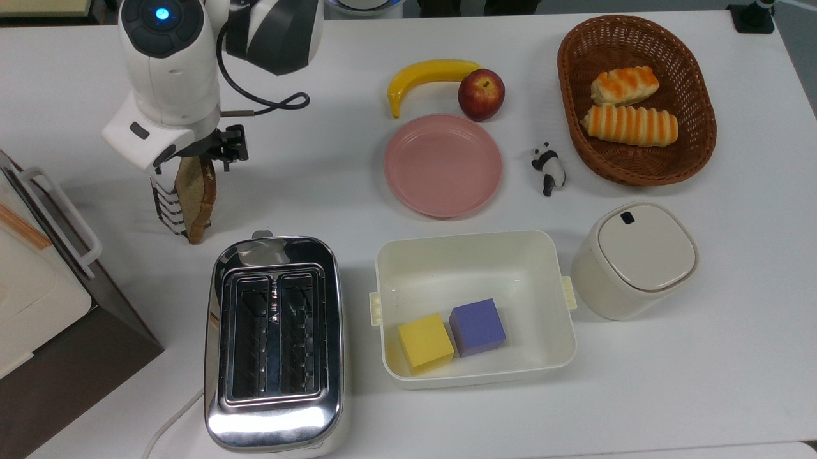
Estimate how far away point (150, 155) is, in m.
0.61
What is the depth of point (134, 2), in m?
0.49
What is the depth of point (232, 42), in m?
0.59
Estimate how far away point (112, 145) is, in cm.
61.0
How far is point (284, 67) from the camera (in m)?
0.60
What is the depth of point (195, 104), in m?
0.59
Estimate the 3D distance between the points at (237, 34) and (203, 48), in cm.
6.7
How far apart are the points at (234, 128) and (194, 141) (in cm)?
8.8
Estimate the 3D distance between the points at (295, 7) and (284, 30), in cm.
2.5
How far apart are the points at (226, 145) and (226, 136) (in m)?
0.05
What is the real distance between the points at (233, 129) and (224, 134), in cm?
1.4
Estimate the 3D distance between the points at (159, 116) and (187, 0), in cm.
13.9
